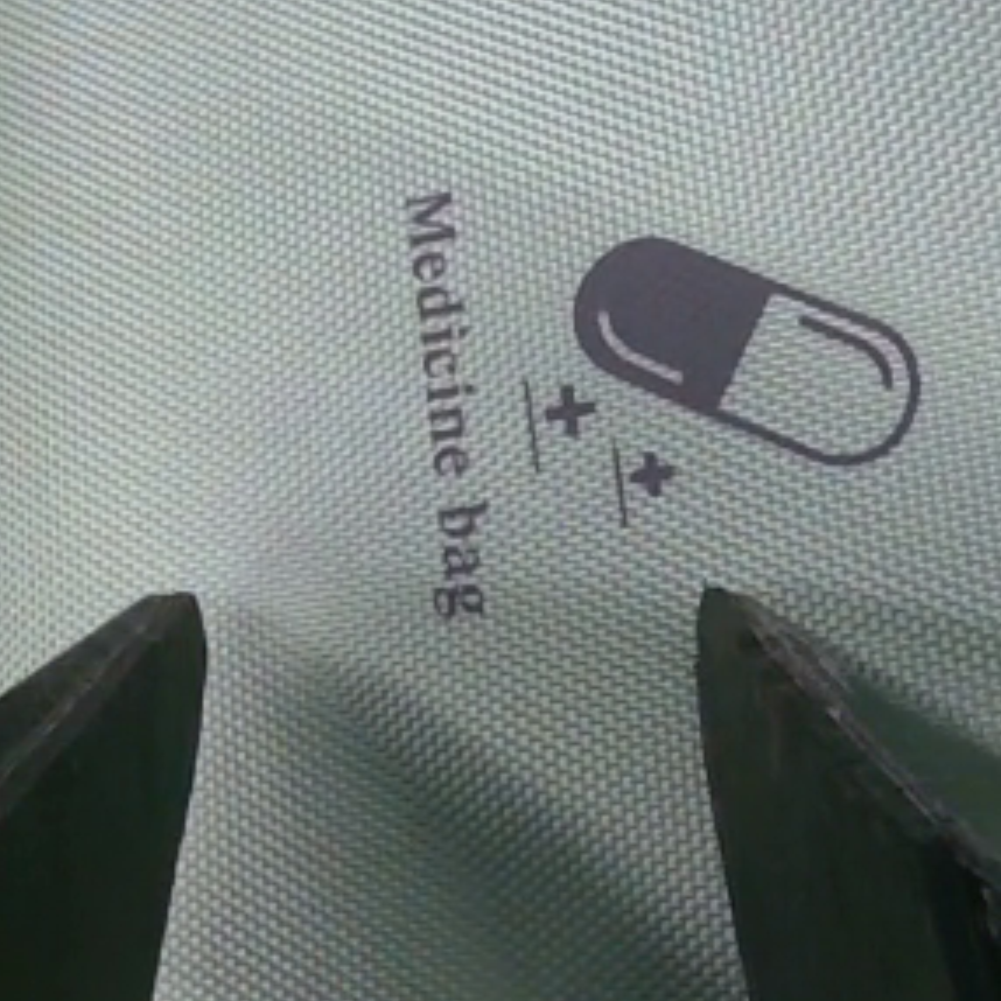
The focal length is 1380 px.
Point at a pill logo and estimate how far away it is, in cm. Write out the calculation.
Position in the image: (694, 330)
Edges: (583, 286), (912, 417)
Apparent size = √((912 − 583)² + (417 − 286)²) = 354 px
Actual size ≈ 3.9 cm
Distance from the camera = focal length × actual size / apparent size = 1380 × 3.9 / 354 = 15.2 cm
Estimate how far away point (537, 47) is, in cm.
16.4
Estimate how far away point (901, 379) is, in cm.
14.4
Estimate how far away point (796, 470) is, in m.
0.147
